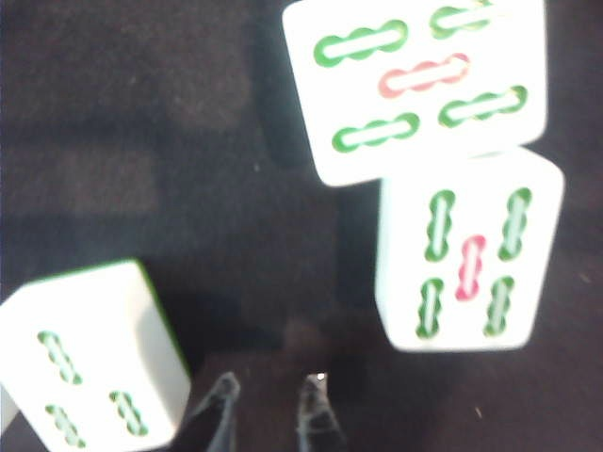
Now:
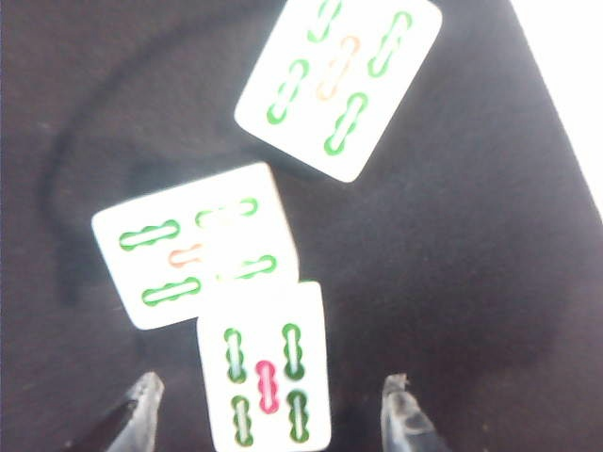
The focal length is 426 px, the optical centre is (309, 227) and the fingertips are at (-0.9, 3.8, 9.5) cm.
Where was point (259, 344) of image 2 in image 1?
[475, 214]
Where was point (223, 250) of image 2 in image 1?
[460, 73]
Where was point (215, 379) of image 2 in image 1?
[407, 257]
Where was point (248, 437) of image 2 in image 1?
[432, 327]
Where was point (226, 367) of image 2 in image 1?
[425, 243]
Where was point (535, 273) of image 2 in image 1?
out of view
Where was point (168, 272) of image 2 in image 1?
[377, 103]
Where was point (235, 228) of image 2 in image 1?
[485, 39]
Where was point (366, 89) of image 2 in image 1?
out of view
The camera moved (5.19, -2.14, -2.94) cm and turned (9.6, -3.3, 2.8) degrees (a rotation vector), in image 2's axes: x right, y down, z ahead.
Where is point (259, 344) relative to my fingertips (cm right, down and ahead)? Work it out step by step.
Same point in image 1: (475, 214)
Lens distortion: small
Corrected for the turn = (475, 214) rotated by (-9.6, 3.3, -2.8) degrees = (506, 277)
Shift in x = 506 − 259 = 247 px
Pixels from centre = 506 − 309 = 197 px
Depth = (focal length × move right − pixels from centre × move ahead) ÷ shift = (426 × 5.19 − 197 × (-2.94)) ÷ 247 = (2210.94 − (-579.18)) ÷ 247 = 2790.12 ÷ 247 = 11.3 cm
Right of the camera = (x − centre x) × depth ÷ focal length = (259 − 309) × 11.3 ÷ 426 = -1.3 cm
Down from the camera = (y − centre y) × depth ÷ focal length = (344 − 227) × 11.3 ÷ 426 = 3.1 cm
From the fingertips = (right, down, depth) − fingertips = (-1.3, 3.1, 11.3) − (-0.9, 3.8, 9.5) = (-0.4, -0.7, 1.8) cm
Between the fingers? no
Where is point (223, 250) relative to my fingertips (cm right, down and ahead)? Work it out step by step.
Same point in image 1: (460, 73)
Lens distortion: small
Corrected for the turn = (460, 73) rotated by (-9.6, 3.3, -2.8) degrees = (475, 140)
Shift in x = 475 − 223 = 252 px
Pixels from centre = 475 − 309 = 166 px
Depth = (focal length × move right − pixels from centre × move ahead) ÷ shift = (426 × 5.19 − 166 × (-2.94)) ÷ 252 = (2210.94 − (-488.04)) ÷ 252 = 2698.98 ÷ 252 = 10.7 cm
Right of the camera = (x − centre x) × depth ÷ focal length = (223 − 309) × 10.7 ÷ 426 = -2.2 cm
Down from the camera = (y − centre y) × depth ÷ focal length = (250 − 227) × 10.7 ÷ 426 = 0.6 cm
From the fingertips = (right, down, depth) − fingertips = (-2.2, 0.6, 10.7) − (-0.9, 3.8, 9.5) = (-1.3, -3.2, 1.2) cm
Between the fingers? no
